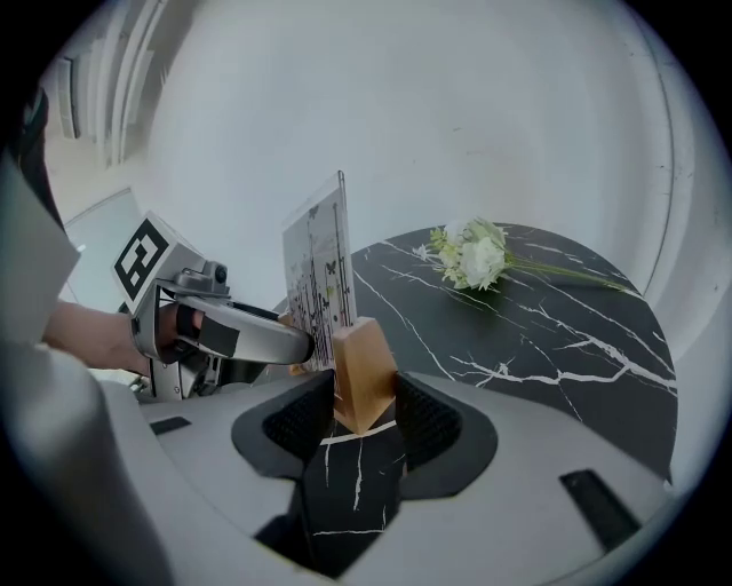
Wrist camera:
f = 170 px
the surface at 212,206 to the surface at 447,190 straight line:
1254 millimetres
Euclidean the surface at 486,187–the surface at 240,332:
653 millimetres
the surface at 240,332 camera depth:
95 millimetres
